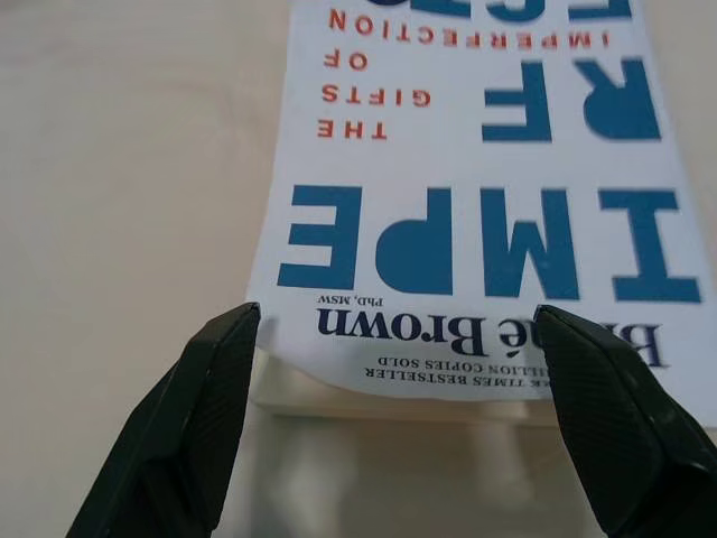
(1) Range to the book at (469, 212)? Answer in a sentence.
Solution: I'd say 15 cm.
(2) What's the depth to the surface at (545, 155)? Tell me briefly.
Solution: Roughly 15 cm.
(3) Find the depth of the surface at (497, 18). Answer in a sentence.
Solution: The camera is 18 cm from the surface at (497, 18).
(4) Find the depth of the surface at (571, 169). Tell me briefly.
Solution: 15 cm or so.
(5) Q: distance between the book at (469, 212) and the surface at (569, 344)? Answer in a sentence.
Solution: It comes to 6 cm.
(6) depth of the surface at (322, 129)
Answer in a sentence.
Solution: It's 17 cm away.
